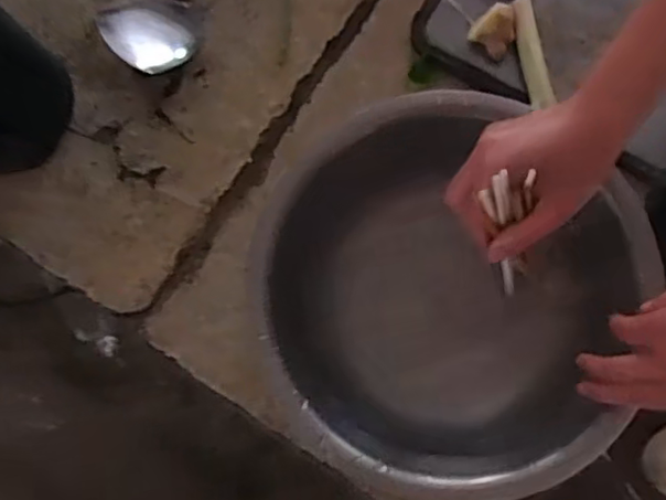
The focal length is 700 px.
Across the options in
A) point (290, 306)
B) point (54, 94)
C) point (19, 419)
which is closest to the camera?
point (290, 306)

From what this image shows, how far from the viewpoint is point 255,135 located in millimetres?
706

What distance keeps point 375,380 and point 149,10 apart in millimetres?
438

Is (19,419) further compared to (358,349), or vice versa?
(19,419)

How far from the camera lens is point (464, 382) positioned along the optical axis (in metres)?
0.605

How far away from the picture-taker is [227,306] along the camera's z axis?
662mm

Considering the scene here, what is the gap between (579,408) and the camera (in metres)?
0.583

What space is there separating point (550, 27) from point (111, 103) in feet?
1.482

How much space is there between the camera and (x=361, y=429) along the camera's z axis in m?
0.576

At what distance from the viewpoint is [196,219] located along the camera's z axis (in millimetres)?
697

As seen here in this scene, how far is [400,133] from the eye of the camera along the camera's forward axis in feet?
1.960

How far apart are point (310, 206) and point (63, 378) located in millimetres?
713

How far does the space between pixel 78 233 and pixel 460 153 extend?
374 mm

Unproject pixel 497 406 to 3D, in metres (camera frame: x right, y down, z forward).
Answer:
(0.141, 0.134, 0.594)

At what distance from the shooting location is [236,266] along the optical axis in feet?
2.210

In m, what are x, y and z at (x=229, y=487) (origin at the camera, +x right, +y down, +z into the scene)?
(-0.161, 0.372, 1.123)

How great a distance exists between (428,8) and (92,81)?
0.354m

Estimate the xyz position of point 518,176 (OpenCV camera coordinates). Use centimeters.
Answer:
(11.8, -4.7, 43.6)

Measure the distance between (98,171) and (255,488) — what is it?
2.069 feet

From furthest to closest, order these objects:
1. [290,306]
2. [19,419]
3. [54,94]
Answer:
[19,419] → [54,94] → [290,306]

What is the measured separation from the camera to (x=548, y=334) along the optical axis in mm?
615

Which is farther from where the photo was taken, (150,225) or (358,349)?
(150,225)
